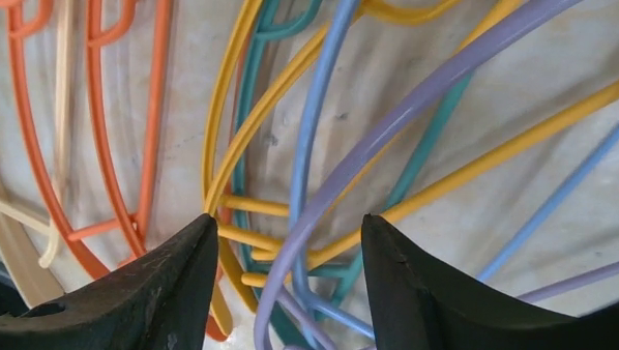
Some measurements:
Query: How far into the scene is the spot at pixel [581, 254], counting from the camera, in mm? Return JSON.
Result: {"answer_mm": 201}
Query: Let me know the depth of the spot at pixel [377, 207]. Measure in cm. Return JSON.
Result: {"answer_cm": 23.0}
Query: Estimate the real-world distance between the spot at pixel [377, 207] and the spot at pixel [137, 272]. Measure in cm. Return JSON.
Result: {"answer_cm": 15.4}
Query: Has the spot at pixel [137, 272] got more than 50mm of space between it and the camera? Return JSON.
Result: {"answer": true}
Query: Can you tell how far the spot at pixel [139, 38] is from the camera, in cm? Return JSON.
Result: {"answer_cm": 25.4}
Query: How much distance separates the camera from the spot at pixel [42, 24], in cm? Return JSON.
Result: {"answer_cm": 25.3}
